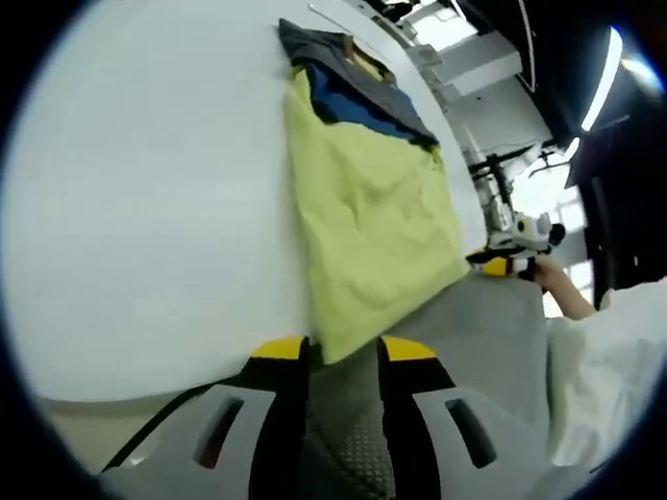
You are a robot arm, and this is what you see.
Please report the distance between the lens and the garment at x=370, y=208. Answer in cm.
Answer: Maybe 18.2 cm.
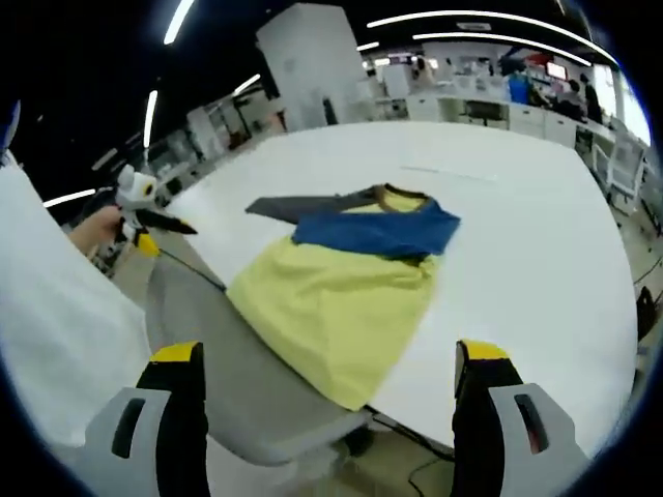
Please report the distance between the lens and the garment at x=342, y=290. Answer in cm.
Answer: Maybe 34.9 cm.
